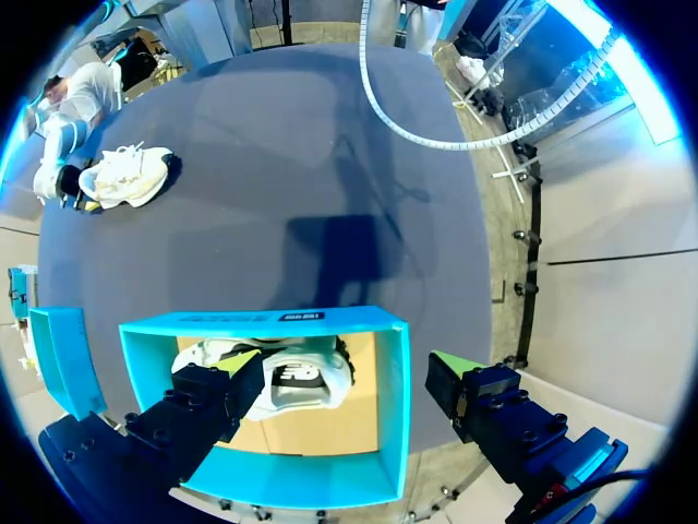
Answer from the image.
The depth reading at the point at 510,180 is 127.7 cm.
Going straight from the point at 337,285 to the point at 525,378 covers 142.2 cm.
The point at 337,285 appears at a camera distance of 35.6 cm.
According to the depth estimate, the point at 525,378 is 97.5 cm from the camera.
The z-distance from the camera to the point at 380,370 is 33.3 cm.
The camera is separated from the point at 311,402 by 25.4 cm.
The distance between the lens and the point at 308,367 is 29.7 cm.
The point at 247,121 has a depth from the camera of 35.7 cm.
